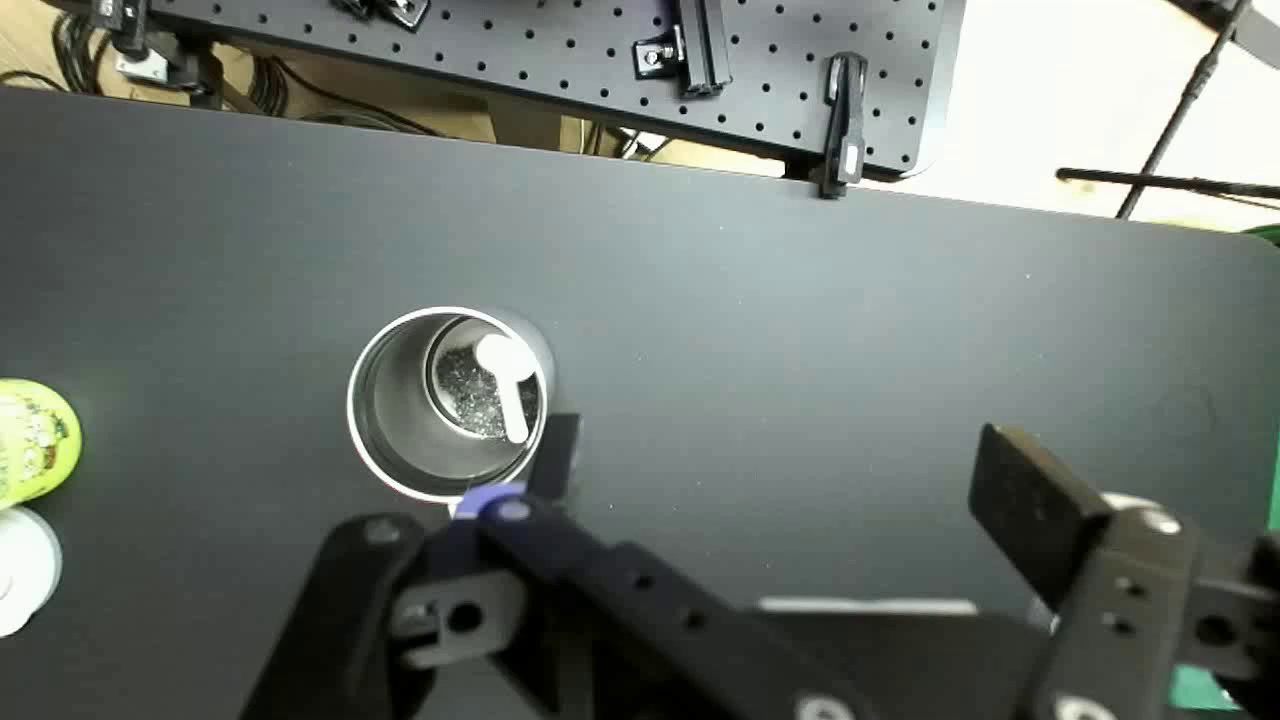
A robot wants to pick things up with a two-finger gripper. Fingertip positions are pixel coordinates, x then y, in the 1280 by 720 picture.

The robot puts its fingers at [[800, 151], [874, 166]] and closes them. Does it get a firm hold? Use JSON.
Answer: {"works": true}

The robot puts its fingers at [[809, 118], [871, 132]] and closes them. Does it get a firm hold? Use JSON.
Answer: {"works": true}

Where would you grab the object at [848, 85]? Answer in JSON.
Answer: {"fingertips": [[798, 131], [879, 138]]}

